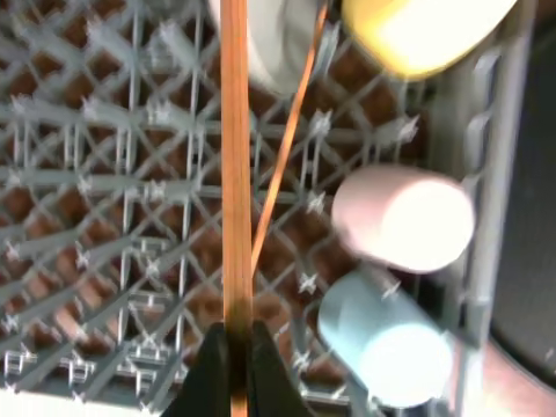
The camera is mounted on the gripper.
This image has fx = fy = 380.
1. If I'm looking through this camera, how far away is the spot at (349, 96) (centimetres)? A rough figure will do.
Estimated at 33cm.
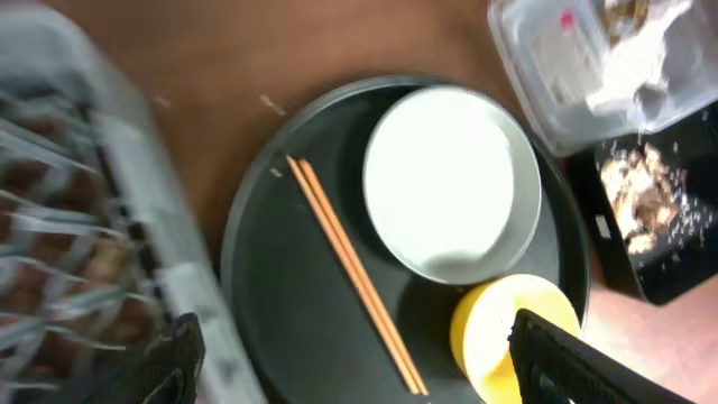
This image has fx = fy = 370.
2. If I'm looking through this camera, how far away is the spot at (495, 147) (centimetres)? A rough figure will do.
Estimated at 38cm.
